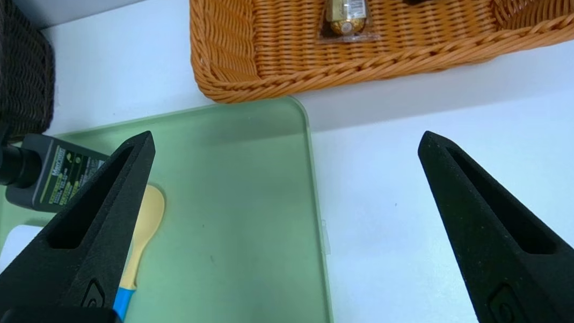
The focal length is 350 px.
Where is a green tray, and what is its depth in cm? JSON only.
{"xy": [234, 285], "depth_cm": 32.5}
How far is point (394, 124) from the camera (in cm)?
32.3
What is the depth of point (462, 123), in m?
0.308
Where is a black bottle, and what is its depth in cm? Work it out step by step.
Pixel: (43, 170)
Endpoints: (24, 207), (47, 136)
Size in the image = √((47 - 24)² + (207 - 136)²) = 75 px
Actual size ≈ 6.1 cm
Depth = focal length × actual size / size in the image = 350 × 6.1 / 75 = 28.5 cm
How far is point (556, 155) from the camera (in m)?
0.283
